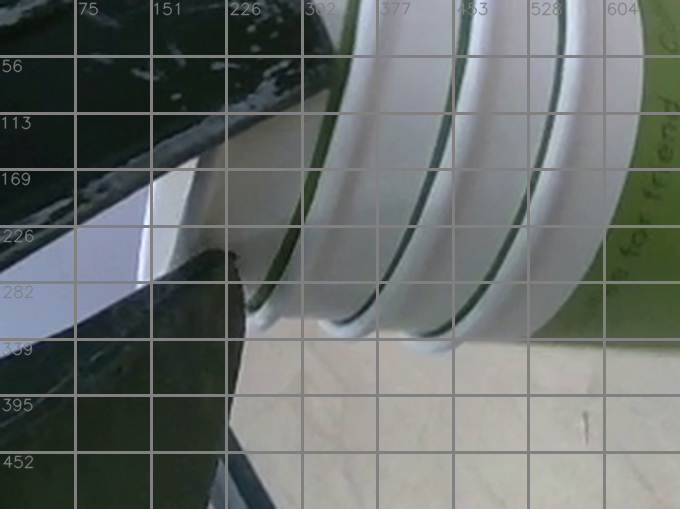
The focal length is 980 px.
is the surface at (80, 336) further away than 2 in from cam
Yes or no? yes
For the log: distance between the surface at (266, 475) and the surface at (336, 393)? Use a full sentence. Going straight from the surface at (266, 475) to the surface at (336, 393) covers 3.1 in.
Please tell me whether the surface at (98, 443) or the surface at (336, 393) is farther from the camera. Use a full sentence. Depth comparison of the surface at (98, 443) and the surface at (336, 393): the farther is the surface at (336, 393).
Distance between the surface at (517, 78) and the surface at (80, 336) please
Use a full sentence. A straight line from the surface at (517, 78) to the surface at (80, 336) would be 2.8 in long.
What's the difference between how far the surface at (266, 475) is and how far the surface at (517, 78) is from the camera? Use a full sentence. The surface at (266, 475) is more remote from the camera than the surface at (517, 78) by 14.5 in.
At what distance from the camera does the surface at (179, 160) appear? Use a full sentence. From the viewpoint of this photo, the surface at (179, 160) is 4.9 in away.
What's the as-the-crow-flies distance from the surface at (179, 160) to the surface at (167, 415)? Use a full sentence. Measured in 3D, the distance from the surface at (179, 160) to the surface at (167, 415) is 1.2 in.
